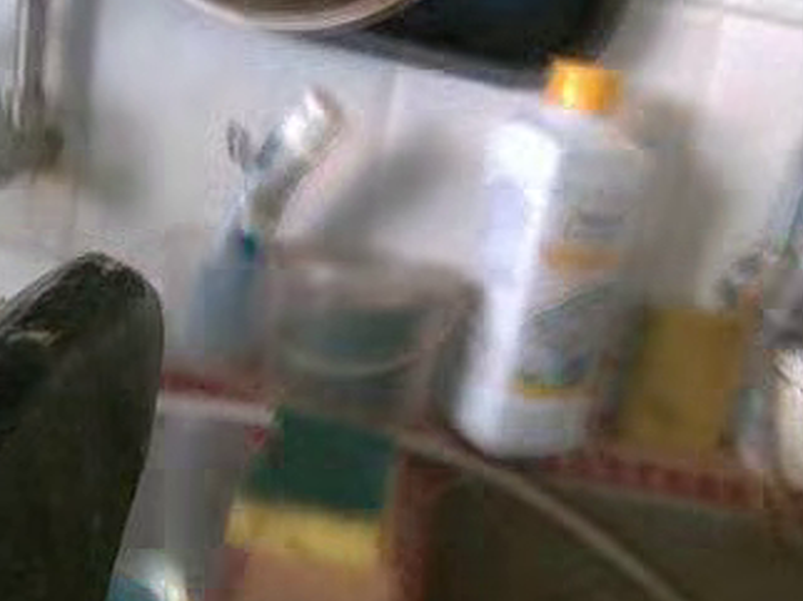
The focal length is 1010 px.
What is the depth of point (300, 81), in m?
0.636
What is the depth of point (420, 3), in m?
0.576
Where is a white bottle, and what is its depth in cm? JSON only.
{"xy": [567, 175], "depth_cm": 54.3}
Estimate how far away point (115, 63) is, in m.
0.638
